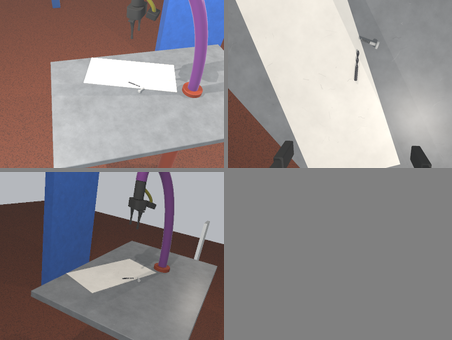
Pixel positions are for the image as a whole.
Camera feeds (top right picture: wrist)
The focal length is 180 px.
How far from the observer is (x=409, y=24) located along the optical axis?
0.330 meters

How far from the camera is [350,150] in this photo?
1.299ft

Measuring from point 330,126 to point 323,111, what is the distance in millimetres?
37

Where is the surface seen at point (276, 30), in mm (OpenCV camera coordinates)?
(-127, -107, 356)

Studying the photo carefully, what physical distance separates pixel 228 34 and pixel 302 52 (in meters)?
0.157

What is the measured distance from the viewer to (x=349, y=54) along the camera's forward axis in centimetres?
35.2

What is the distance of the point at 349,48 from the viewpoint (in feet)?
1.146

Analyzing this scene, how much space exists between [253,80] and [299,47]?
127 mm

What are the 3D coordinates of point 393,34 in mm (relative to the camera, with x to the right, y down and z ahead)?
(104, -96, 336)

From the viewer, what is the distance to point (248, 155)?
1352 millimetres

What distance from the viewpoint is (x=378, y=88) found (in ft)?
1.184

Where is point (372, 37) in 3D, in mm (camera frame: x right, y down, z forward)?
(63, -91, 341)

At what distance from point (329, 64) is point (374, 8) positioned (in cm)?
13.7

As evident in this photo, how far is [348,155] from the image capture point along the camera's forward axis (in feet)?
1.309

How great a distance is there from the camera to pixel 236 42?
1.218 feet

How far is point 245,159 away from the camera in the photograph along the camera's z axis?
4.470ft
